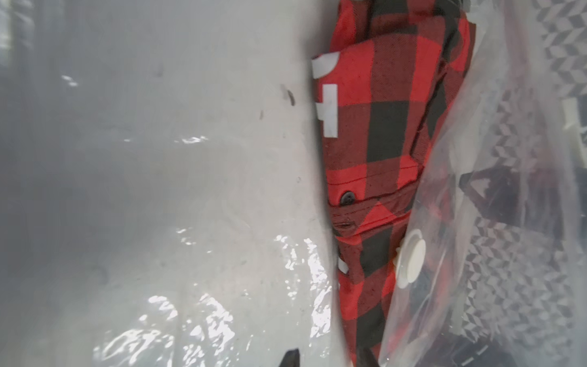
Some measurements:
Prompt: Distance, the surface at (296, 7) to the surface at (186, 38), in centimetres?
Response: About 7.6 centimetres.

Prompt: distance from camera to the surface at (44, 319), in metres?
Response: About 0.094 metres.

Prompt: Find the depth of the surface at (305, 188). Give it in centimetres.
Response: About 19.0 centimetres.

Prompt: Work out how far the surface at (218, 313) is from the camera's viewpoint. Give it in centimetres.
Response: About 14.8 centimetres.

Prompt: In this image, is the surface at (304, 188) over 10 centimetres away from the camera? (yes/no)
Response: Yes.

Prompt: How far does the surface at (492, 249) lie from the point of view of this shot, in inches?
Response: About 22.2 inches.

